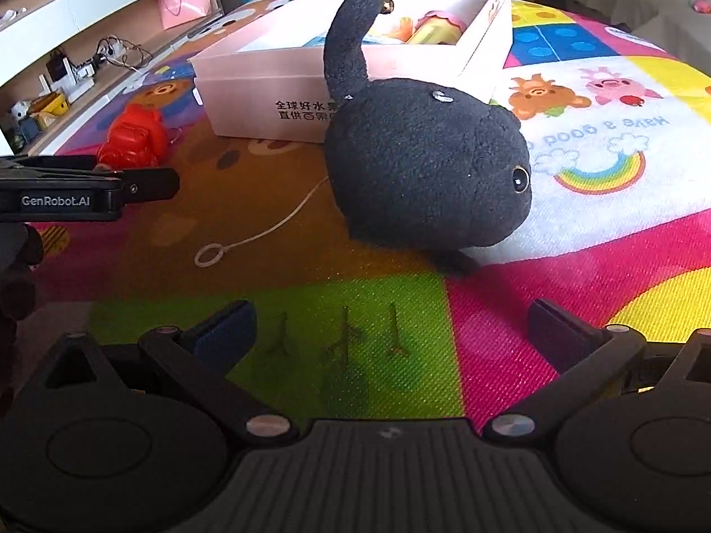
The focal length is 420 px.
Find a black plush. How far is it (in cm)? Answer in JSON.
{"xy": [429, 167], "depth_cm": 14.6}
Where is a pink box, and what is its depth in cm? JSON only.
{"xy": [259, 79], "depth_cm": 25.5}
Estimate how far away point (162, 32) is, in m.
2.110
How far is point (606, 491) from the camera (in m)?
0.039
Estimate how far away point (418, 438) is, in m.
0.052
